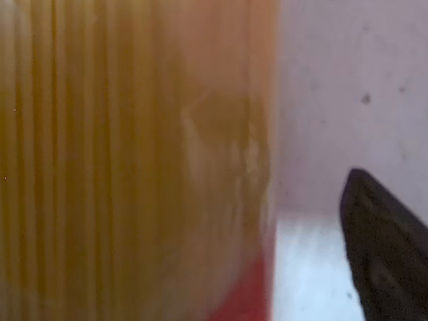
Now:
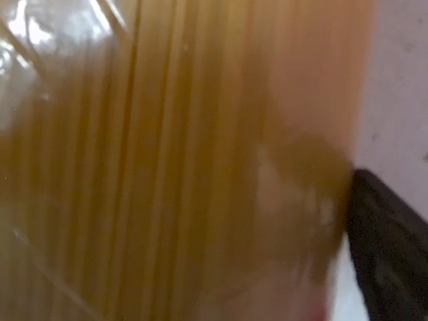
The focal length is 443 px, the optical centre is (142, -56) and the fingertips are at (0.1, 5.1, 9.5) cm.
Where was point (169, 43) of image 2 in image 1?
[82, 17]
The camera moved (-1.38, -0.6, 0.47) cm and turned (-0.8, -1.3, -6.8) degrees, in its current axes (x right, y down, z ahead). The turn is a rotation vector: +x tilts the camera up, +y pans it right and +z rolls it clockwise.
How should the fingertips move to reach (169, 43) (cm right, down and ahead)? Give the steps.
Match in image 1: (82, 17)
Lens distortion: small
Corrected for the turn = (82, 17) rotated by (0.8, 1.3, 6.8) degrees = (84, 3)
Shift in x = 84 - 169 = -85 px
Pixels from centre = 84 - 142 = -58 px
Depth = (focal length × move right - pixels from centre × move ahead) / shift = (443 × (-1.38) - (-58) × 0.47) / (-85) = (-611.34 - (-27.26)) / (-85) = -584.08 / (-85) = 6.9 cm
Right of the camera = (x - centre x) × depth / focal length = (169 - 142) × 6.9 / 443 = 0.4 cm
Down from the camera = (y - centre y) × depth / focal length = (43 - (-56)) × 6.9 / 443 = 1.5 cm
From the fingertips = (right, down, depth) - fingertips = (0.4, 1.5, 6.9) - (0.1, 5.1, 9.5) = (0.3, -3.6, -2.6) cm
Between the fingers? no
